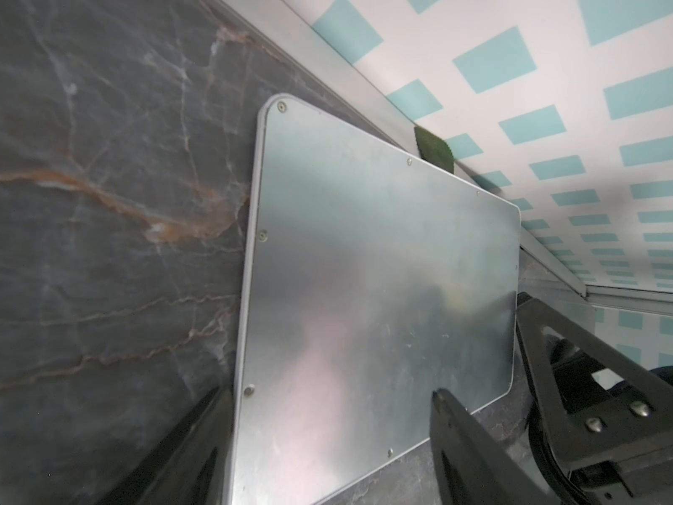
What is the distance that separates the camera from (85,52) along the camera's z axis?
6.8 centimetres

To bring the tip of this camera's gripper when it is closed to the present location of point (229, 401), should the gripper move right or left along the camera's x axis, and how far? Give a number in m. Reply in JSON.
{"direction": "left", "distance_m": 0.033}

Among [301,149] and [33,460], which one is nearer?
[33,460]

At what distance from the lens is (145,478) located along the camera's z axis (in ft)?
0.199

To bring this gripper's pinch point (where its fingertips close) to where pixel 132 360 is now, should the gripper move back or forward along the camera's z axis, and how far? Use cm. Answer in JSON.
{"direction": "back", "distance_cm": 1.9}

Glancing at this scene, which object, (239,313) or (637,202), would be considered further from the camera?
(637,202)

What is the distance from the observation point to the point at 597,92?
14.7 cm

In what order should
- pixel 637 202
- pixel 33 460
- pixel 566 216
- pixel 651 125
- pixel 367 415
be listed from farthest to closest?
pixel 566 216 → pixel 637 202 → pixel 651 125 → pixel 367 415 → pixel 33 460

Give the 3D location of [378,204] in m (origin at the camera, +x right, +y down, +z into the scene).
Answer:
(0.021, -0.022, 0.139)

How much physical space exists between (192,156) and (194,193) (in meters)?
0.011

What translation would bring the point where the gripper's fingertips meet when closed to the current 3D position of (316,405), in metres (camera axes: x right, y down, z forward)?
(-0.005, 0.010, 0.019)

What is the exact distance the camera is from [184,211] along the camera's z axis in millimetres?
83

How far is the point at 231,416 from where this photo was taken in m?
0.095

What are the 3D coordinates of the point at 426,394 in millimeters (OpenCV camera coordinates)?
(52, 76, 166)

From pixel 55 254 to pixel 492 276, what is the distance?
0.798ft

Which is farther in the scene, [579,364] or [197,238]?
[579,364]

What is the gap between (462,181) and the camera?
0.191 m

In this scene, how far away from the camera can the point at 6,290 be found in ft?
0.202

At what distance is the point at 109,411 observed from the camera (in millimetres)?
74

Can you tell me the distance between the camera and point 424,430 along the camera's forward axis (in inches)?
6.52

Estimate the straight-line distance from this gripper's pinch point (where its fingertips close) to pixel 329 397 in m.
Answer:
0.025

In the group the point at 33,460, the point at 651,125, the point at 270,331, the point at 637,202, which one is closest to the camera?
the point at 33,460

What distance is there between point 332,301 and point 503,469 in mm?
72

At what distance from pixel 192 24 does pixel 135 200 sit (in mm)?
55

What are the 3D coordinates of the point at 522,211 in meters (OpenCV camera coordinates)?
(0.192, -0.040, 0.297)

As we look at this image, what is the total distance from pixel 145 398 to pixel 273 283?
48mm

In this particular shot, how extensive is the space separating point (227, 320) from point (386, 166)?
0.329 ft
